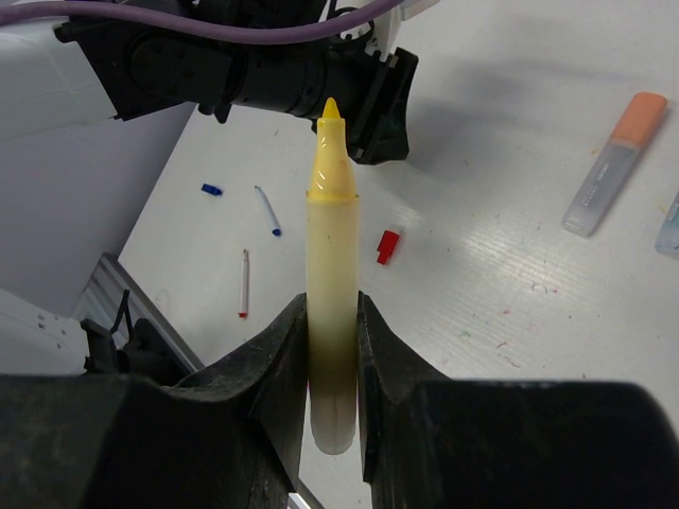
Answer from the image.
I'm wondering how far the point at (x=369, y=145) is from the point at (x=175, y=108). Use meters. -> ~0.502 meters.
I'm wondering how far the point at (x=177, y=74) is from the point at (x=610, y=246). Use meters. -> ~0.330 meters.
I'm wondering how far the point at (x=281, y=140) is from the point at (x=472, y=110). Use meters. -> ~0.258 meters.
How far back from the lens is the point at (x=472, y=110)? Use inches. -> ~16.3 inches.
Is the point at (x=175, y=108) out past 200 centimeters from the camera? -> No.
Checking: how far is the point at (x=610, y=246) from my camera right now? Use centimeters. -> ~32.0 centimeters.
